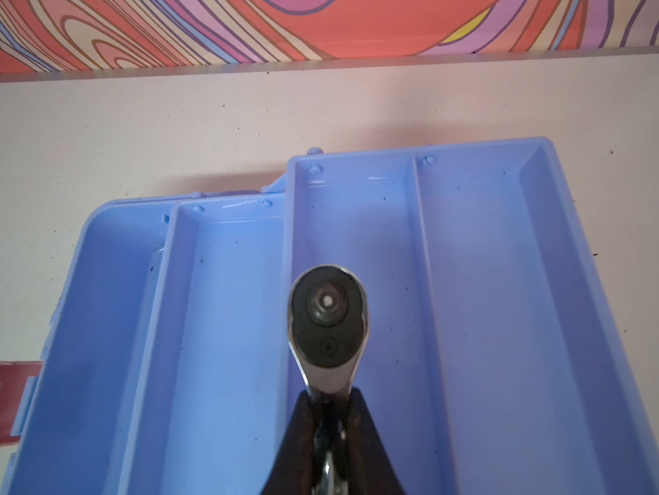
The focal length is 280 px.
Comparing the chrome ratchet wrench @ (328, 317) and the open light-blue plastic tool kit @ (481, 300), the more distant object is the open light-blue plastic tool kit.
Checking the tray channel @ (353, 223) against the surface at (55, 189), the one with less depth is the tray channel @ (353, 223).
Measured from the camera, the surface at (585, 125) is 27.6 cm away.
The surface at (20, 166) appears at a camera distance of 34.0 cm.
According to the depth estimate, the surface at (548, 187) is 12.5 cm from the camera.
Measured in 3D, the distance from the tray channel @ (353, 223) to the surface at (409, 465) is 10.2 cm.
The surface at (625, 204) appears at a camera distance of 24.6 cm.
